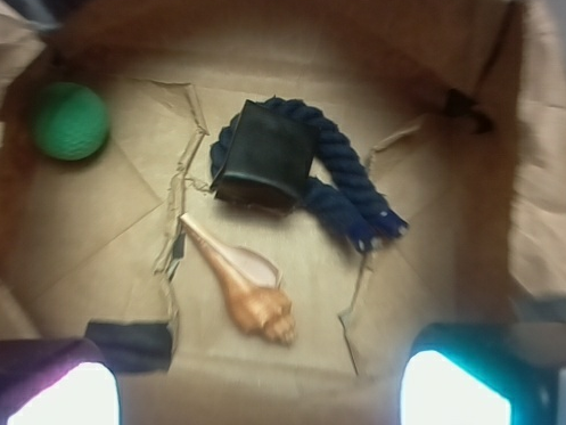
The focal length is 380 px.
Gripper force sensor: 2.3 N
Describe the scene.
The view looks down onto creased brown paper or cardboard holding a green ball, a dark blue rope, a black block-like object and an orange-tan seashell. Two glowing gripper fingers show at the bottom corners, one tinted pink and the other cyan.
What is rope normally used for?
Tying or pulling things.
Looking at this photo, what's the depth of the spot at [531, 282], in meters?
Around 0.124 meters.
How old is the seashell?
I can't tell the shell's age from a photo.
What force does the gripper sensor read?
The gripper force sensor reads 2.3 N.
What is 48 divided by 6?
8
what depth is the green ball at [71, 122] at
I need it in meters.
Around 0.193 meters.
